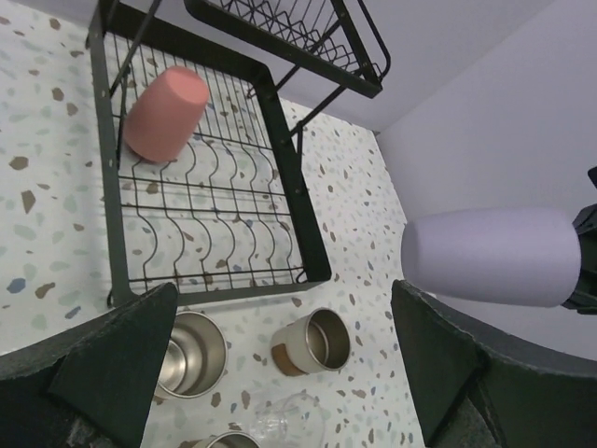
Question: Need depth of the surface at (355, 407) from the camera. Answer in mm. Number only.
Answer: 541

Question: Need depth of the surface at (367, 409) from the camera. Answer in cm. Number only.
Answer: 55.5

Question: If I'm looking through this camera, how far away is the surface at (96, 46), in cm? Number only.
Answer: 44.4

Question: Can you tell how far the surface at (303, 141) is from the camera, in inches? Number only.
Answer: 29.4

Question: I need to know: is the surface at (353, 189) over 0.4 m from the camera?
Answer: Yes

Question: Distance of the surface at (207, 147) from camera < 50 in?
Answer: Yes

